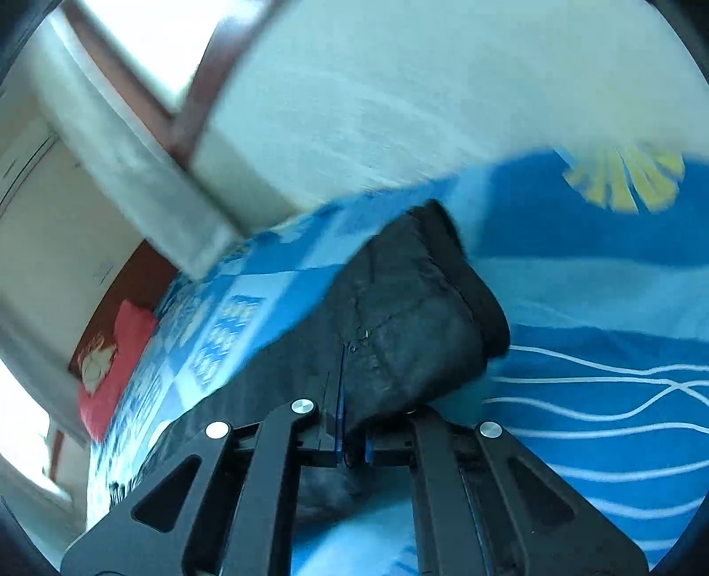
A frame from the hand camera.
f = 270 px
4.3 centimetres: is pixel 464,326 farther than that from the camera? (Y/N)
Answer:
Y
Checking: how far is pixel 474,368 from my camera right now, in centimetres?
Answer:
Approximately 7.2 centimetres
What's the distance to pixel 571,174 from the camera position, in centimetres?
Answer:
Approximately 12.8 centimetres
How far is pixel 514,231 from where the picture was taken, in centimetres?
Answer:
Approximately 14.0 centimetres
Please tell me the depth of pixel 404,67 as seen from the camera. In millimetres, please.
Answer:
Approximately 173 millimetres
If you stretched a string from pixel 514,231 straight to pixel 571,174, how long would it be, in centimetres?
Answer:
Approximately 6.8 centimetres
